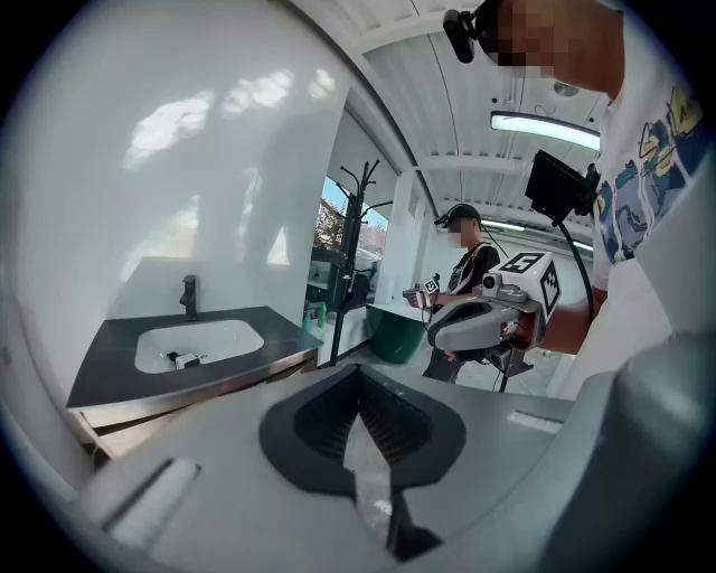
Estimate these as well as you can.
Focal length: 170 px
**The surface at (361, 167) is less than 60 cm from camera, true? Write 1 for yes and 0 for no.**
0

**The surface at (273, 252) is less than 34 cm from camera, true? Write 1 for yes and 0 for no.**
0

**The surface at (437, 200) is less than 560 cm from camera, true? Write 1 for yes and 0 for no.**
1

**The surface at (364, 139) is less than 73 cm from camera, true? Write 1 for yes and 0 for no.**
0

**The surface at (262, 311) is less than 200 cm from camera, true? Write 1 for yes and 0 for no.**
1

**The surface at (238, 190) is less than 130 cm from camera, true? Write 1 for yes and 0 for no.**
1

